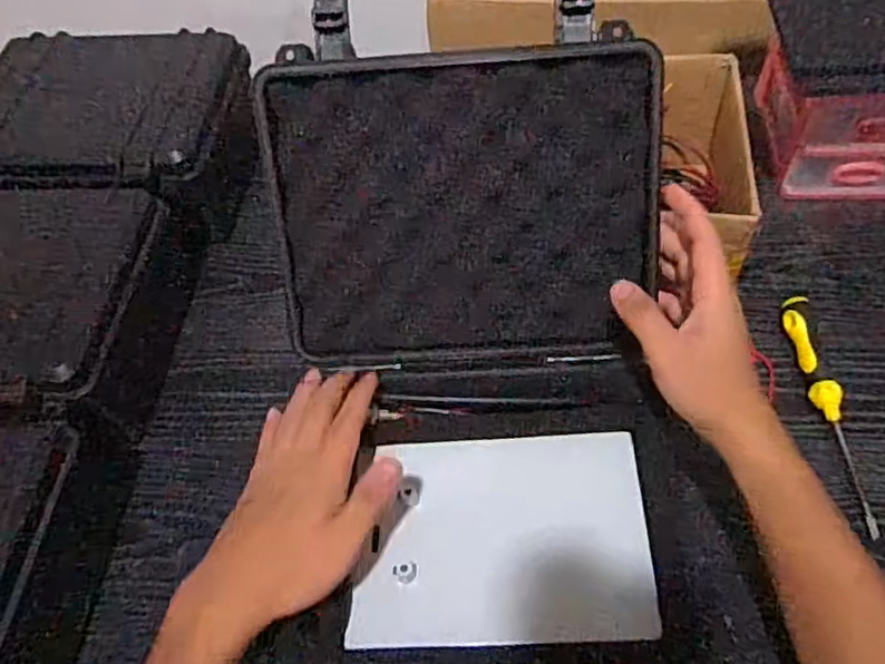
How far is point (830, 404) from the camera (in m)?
0.572
